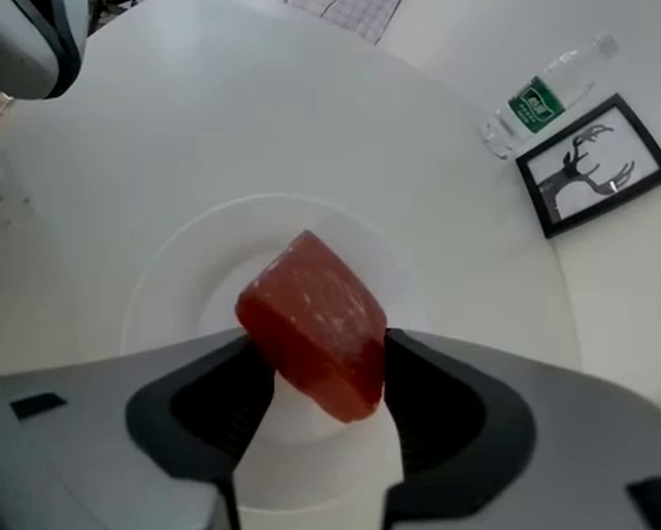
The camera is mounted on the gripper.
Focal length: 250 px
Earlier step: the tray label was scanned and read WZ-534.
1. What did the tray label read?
WZ-534
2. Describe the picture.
A gripper holds a red, meat-like block over a white plate on a white table, with a plastic bottle and a framed deer picture off to the side.
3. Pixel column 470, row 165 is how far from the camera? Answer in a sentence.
The range from the camera to pixel column 470, row 165 is 27.0 cm.
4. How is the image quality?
Bright but slightly blurry
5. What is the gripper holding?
A red, meat-like block
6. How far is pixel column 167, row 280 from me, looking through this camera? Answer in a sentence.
From the lens, pixel column 167, row 280 is about 10.0 cm away.
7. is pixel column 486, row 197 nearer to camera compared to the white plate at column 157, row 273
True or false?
false
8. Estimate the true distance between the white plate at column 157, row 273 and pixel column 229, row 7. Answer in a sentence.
distance from the white plate at column 157, row 273 to pixel column 229, row 7 is roughly 30.5 cm
